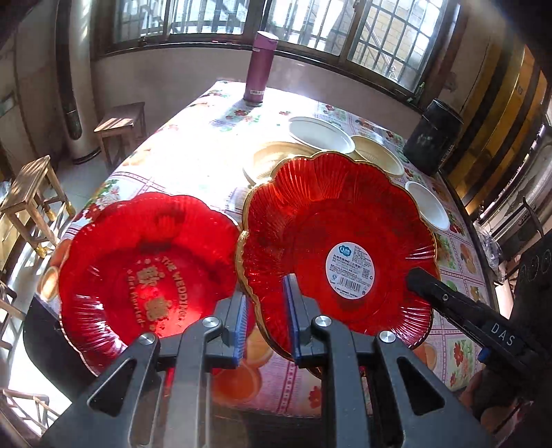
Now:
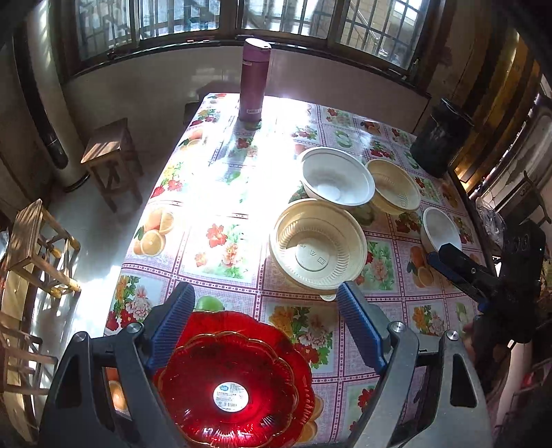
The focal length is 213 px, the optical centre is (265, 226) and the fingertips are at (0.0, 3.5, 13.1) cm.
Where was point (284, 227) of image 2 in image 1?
[262, 159]
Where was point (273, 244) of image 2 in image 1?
[247, 168]
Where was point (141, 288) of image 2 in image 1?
[116, 187]
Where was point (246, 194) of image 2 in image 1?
[233, 141]
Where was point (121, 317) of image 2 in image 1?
[88, 209]
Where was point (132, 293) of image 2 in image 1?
[107, 191]
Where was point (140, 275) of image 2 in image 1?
[120, 178]
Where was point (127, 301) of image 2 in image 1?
[99, 196]
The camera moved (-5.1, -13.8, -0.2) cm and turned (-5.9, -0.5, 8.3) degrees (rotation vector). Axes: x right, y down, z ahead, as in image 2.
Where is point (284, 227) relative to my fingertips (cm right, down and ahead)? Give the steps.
In image 1: (262, 159)
Lens distortion: small
With the camera's turn undone = (262, 159) rotated by (5.9, 0.5, -8.3) degrees = (252, 135)
Shift in y = 135 - 227 = -92 px
Pixels from centre = 135 - 226 = -91 px
Depth = (focal length * move down - pixels from centre * move ahead) / shift = (213 * (-13.8) - (-91) * (-0.2)) / (-92) = (-2939.4 - 18.2) / (-92) = -2957.6 / (-92) = 32.1 cm
Right of the camera = (x - centre x) * depth / focal length = (284 - 265) * 32.1 / 213 = 2.9 cm
Down from the camera = (y - centre y) * depth / focal length = (227 - 226) * 32.1 / 213 = 0.2 cm
Offset = (right, down, depth) - fingertips = (2.9, 0.2, 32.1) - (0.0, 3.5, 13.1) = (2.9, -3.3, 19.0) cm
Between the fingers? no
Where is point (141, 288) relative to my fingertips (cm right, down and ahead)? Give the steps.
In image 1: (116, 187)
Lens distortion: too large to triangulate
Depth: about 25.4 cm
Right of the camera: about -17.4 cm
Down from the camera: about 8.8 cm
Offset = (right, down, depth) - fingertips = (-17.4, 8.8, 25.4) - (0.0, 3.5, 13.1) = (-17.4, 5.3, 12.3) cm
Between the fingers? no
